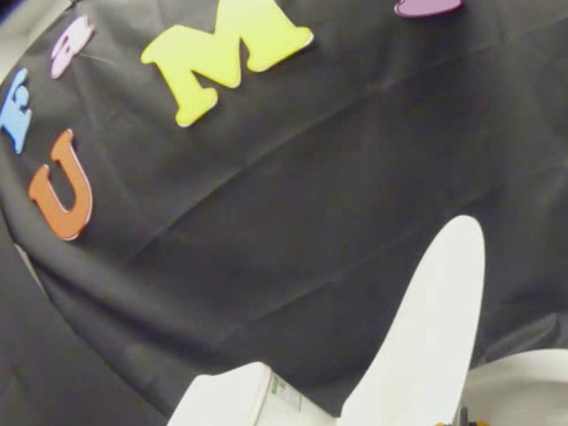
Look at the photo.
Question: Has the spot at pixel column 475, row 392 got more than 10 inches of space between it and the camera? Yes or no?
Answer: Yes

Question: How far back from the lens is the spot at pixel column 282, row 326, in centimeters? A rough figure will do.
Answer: 113

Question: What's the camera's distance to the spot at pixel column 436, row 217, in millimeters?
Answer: 894

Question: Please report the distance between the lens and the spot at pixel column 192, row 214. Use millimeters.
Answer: 1057

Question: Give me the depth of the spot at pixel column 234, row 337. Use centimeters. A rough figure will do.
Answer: 119

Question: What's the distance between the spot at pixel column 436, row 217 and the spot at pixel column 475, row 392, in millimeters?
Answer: 581

